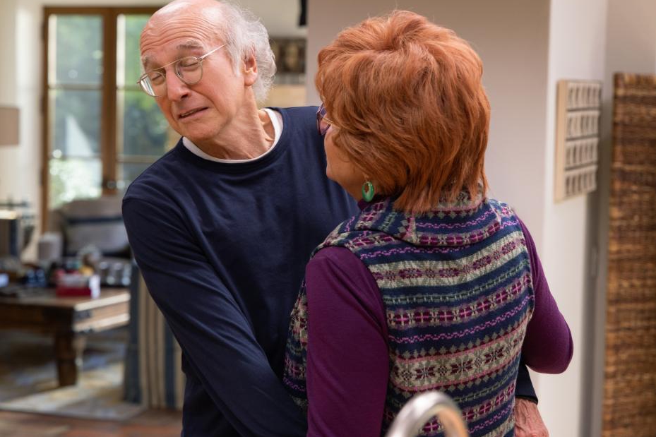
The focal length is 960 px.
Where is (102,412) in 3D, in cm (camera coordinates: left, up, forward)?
(127, -110, 547)

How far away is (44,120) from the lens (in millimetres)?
10440

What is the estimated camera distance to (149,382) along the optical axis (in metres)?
5.59

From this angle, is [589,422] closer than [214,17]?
No

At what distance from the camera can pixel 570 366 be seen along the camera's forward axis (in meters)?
3.57

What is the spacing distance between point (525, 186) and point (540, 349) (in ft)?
4.95

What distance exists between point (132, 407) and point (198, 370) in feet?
13.9

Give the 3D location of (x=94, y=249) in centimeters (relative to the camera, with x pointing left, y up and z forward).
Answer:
(176, -23, 731)

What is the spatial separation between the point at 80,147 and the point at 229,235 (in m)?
9.24

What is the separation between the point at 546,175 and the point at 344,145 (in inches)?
70.6

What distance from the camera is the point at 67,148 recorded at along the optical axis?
10455mm

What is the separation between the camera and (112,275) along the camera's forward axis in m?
7.03

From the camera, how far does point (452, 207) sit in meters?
1.27

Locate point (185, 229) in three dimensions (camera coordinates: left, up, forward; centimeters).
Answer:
(23, -2, 154)

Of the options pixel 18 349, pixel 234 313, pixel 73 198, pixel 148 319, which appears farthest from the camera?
pixel 73 198

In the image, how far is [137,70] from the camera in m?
10.4

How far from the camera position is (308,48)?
123 inches

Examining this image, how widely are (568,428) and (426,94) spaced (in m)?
2.69

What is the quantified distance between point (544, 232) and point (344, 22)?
3.01 feet

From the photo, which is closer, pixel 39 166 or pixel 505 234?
pixel 505 234

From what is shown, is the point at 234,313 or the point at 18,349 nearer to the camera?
the point at 234,313

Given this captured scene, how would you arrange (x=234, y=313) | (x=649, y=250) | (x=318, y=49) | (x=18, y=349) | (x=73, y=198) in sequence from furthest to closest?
(x=73, y=198) → (x=18, y=349) → (x=649, y=250) → (x=318, y=49) → (x=234, y=313)

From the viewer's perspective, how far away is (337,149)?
4.22 ft
